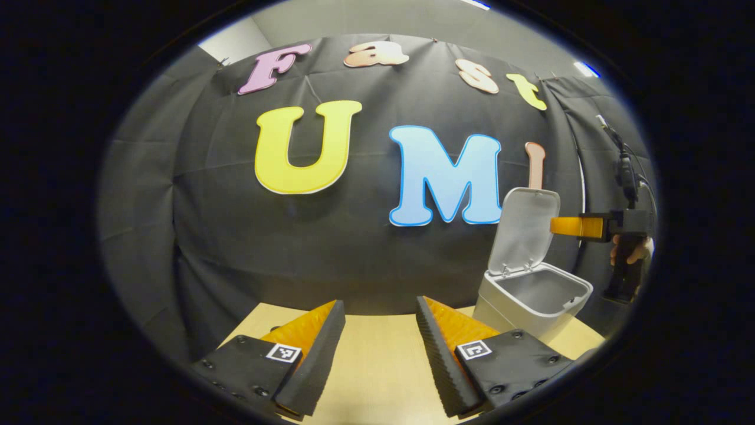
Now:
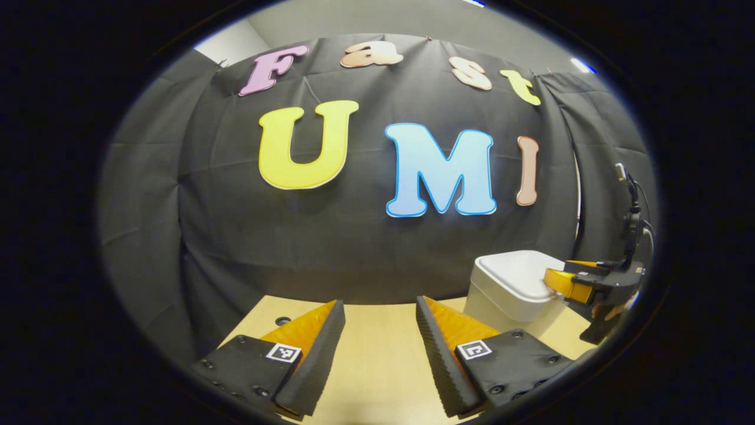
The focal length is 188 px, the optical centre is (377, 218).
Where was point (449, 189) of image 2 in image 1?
[455, 197]
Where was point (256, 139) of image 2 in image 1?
[253, 140]
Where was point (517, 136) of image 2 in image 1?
[524, 142]
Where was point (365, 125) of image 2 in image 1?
[368, 127]
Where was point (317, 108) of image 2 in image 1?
[318, 109]
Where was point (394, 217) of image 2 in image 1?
[398, 226]
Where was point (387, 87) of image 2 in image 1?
[392, 88]
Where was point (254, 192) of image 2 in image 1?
[250, 195]
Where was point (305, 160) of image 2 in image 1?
[304, 163]
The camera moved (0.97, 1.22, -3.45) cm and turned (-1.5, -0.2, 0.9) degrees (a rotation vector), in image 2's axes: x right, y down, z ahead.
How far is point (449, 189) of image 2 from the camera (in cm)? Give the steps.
Match in image 1: (455, 197)
Lens distortion: small
With the camera's turn undone = (455, 197) rotated by (1.5, 0.2, -0.9) degrees = (456, 191)
Disparity in x = 456 - 449 = 7 px, too small to triangulate
Depth ≈ 56.0 cm
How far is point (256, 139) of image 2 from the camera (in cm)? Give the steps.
Match in image 1: (253, 140)
Lens distortion: too large to triangulate
Depth ≈ 50.4 cm
